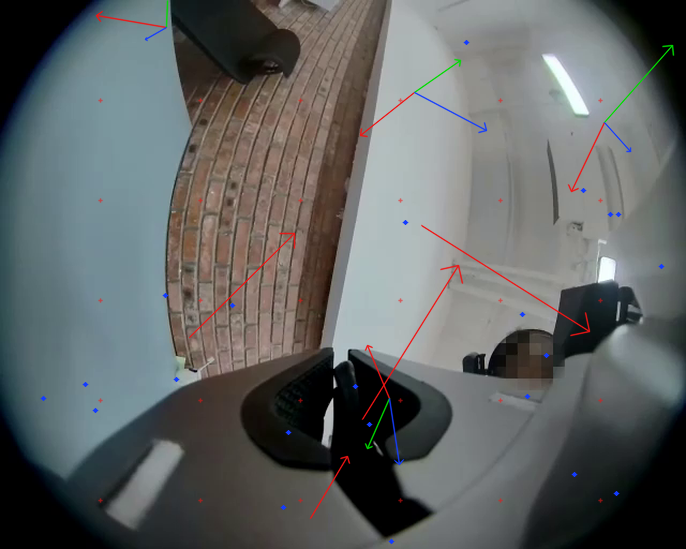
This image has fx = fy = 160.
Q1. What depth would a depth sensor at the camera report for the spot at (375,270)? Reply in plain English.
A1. Looking through the camera, the spot at (375,270) is about 30.2 inches away.

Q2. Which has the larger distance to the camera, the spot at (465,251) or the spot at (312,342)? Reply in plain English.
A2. Between the spot at (312,342) and the spot at (465,251), the one that lies farther from the camera is the spot at (465,251).

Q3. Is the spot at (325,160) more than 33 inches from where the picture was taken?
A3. No.

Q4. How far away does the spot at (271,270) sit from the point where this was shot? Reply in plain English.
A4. From where the picture was taken, the spot at (271,270) is about 24.8 inches away.

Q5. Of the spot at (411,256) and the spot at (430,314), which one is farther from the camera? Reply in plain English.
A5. Of the pair the spot at (430,314) and the spot at (411,256), the one farther out is the spot at (430,314).

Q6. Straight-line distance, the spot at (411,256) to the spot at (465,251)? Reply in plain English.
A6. Taking depth into account, the spot at (411,256) and the spot at (465,251) are 45.2 inches apart.

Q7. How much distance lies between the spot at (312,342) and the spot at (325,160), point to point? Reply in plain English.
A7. A string stretched from the spot at (312,342) to the spot at (325,160) would measure 35.8 inches.

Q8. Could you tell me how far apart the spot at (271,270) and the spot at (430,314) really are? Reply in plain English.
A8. The segment joining the spot at (271,270) and the spot at (430,314) has a length of 52.6 inches.

